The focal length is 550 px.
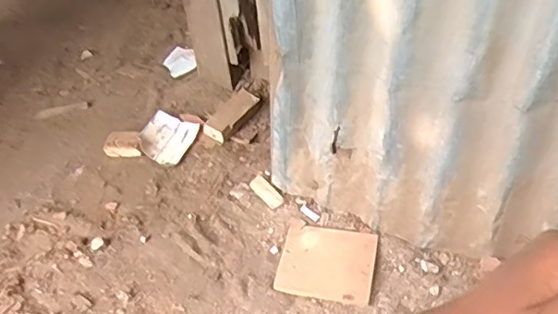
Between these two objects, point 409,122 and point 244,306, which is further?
point 244,306

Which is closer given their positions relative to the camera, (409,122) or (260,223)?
(409,122)

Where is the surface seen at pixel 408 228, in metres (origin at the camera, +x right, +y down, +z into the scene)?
(0.193, 0.106, 0.821)

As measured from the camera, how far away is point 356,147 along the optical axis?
0.786 m

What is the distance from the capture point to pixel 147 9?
4.650ft

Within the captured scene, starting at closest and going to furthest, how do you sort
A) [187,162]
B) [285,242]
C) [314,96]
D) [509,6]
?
1. [509,6]
2. [314,96]
3. [285,242]
4. [187,162]

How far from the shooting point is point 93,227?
35.57 inches

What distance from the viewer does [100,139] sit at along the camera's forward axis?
1.064 m

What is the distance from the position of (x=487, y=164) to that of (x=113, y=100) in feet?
2.526

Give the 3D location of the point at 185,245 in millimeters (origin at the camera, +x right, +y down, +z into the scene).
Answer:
(-149, 140, 876)

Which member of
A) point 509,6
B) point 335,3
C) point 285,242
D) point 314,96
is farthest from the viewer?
point 285,242

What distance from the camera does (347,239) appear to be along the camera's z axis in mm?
842

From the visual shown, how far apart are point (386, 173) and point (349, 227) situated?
13.5cm

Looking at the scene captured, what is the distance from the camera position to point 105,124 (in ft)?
3.606

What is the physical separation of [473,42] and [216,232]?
49.2 cm

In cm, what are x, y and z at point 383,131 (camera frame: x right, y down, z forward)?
(14.1, -3.4, 74.3)

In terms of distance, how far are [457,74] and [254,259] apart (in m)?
0.410

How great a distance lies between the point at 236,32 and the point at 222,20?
0.127 feet

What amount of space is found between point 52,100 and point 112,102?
163 mm

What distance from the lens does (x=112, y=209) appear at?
929 mm

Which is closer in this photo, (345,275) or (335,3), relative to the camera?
(335,3)

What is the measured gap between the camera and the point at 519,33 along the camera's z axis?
0.595m

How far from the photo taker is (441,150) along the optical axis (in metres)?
0.726
